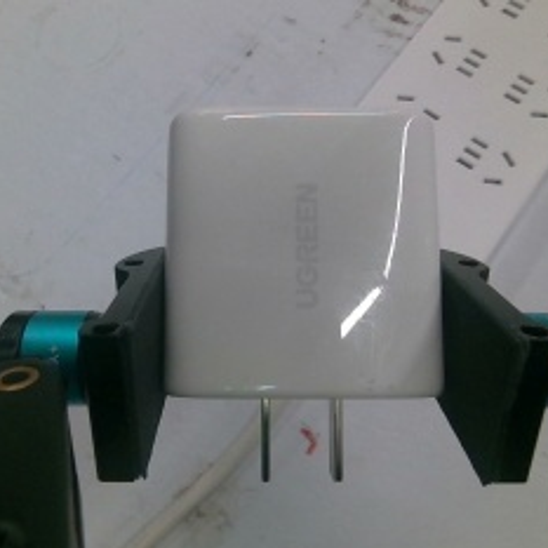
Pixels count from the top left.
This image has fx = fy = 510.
Input: When the white power strip is dragged toward the photo's centre, which side of it leads, right or left?
Output: left
Input: Discarding the one that sits lower in the picture, which of the white power strip or the charger is kept?
Output: the white power strip
Input: Which side of the image, left or right, is nearer to the white power strip?
Output: right
Input: Does the white power strip fail to be farther from the camera than the charger?
Output: no
